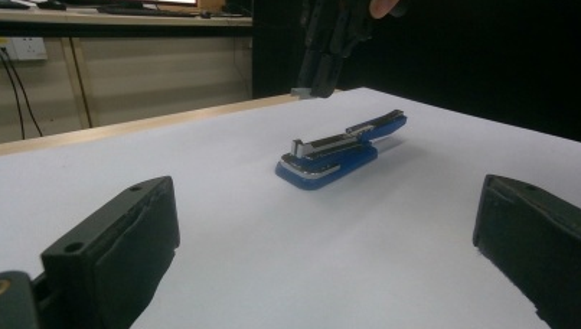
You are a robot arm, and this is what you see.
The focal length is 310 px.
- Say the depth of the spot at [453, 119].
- 575 mm
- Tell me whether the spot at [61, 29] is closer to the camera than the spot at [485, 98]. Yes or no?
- no
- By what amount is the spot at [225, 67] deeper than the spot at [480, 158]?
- 1254 mm
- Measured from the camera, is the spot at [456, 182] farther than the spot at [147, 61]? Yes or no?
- no
